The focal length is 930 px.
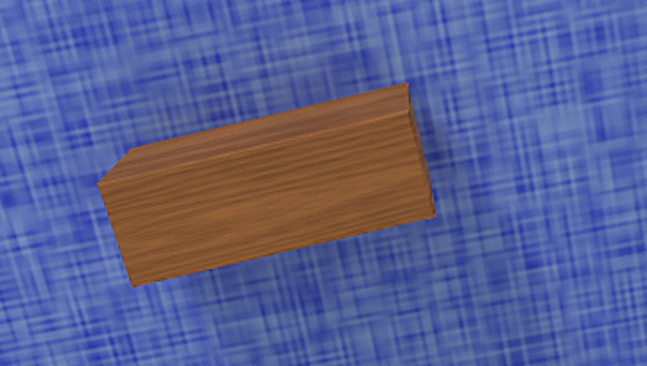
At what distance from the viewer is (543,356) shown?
1.515 ft

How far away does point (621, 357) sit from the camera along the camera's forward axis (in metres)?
0.460

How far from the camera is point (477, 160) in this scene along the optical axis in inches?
17.05

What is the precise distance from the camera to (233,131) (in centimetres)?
41.7

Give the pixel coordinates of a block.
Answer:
[269,185]

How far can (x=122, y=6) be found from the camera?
0.422m

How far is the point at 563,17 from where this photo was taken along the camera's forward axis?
40.9 centimetres

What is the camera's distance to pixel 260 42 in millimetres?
423
